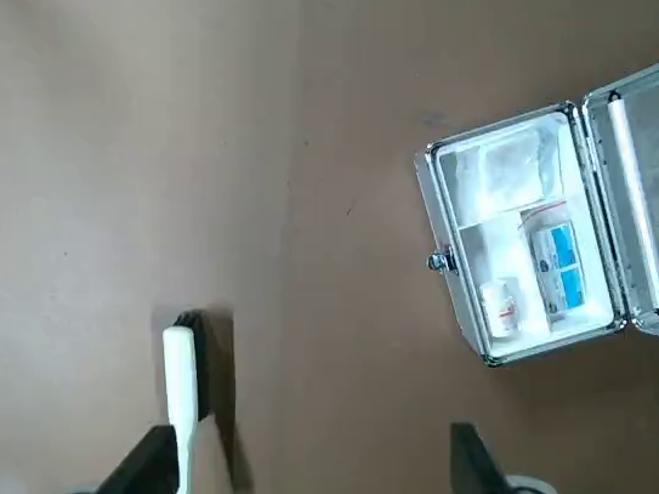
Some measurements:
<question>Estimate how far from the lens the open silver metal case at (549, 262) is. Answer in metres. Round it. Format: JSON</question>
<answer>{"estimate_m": 0.50}</answer>
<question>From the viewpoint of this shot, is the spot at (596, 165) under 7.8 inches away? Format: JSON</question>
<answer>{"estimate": false}</answer>
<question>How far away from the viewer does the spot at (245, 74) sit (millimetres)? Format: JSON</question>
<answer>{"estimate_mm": 596}</answer>
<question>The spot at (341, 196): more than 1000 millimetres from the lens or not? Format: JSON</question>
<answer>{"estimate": false}</answer>
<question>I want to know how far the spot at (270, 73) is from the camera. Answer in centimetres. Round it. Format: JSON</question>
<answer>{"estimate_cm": 59}</answer>
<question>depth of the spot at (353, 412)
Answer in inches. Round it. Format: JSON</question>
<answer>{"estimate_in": 25}</answer>
